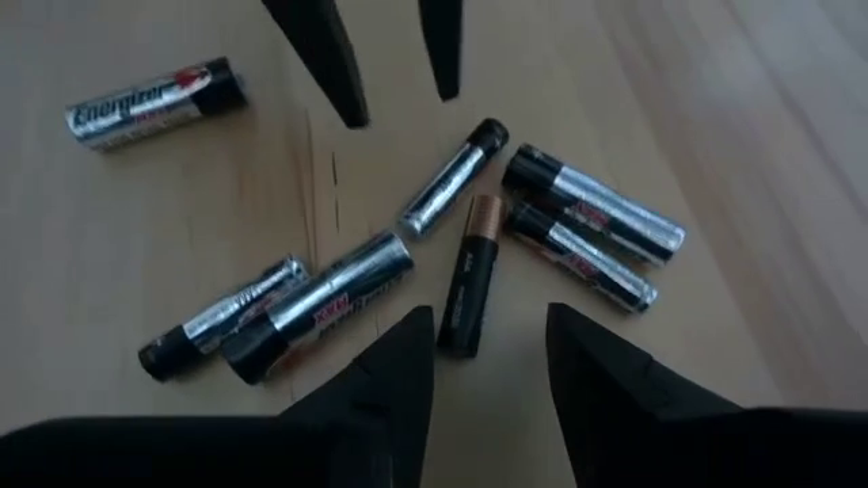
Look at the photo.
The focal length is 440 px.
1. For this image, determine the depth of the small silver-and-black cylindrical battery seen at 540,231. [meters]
0.119 meters
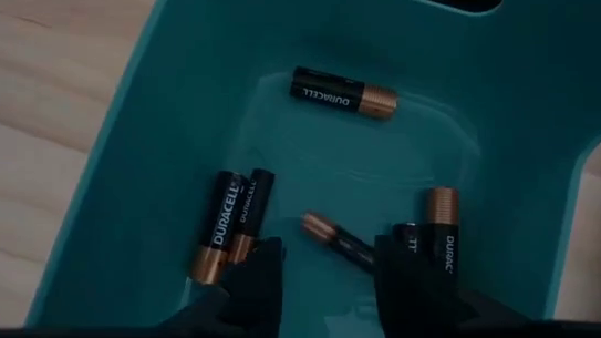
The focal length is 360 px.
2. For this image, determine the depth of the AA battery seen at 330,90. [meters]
0.163 meters
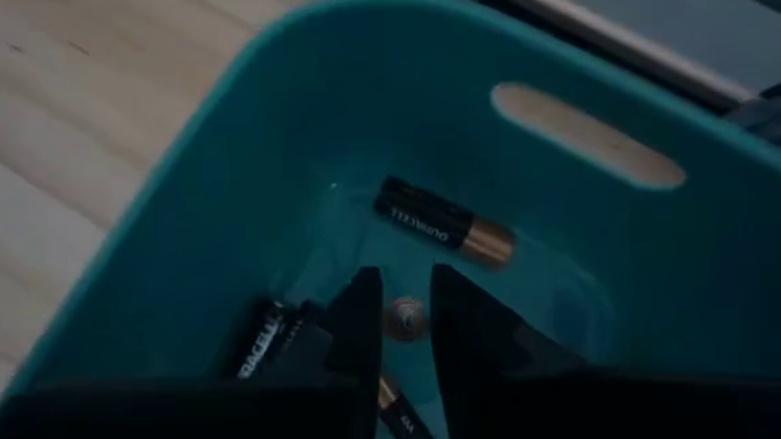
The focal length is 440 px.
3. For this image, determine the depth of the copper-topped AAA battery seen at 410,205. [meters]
0.148 meters
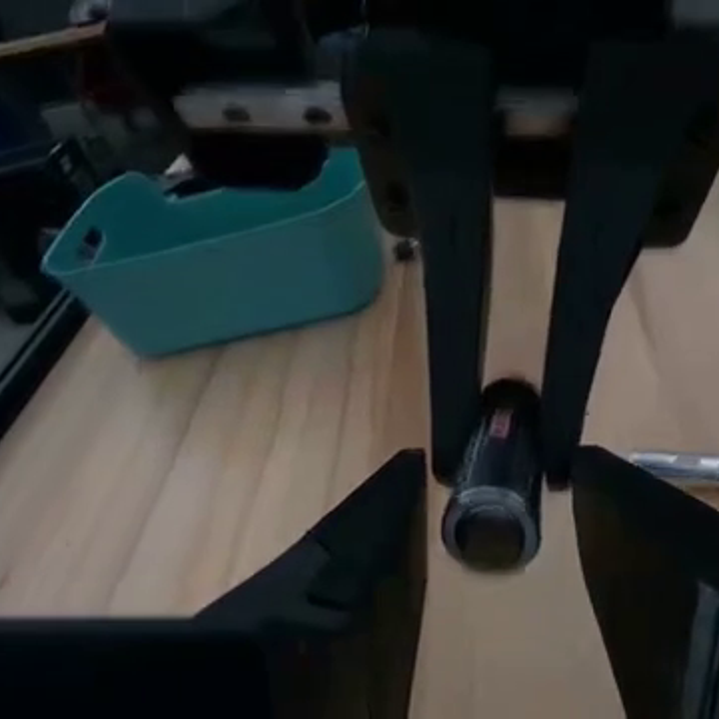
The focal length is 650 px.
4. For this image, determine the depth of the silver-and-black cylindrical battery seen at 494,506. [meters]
0.090 meters
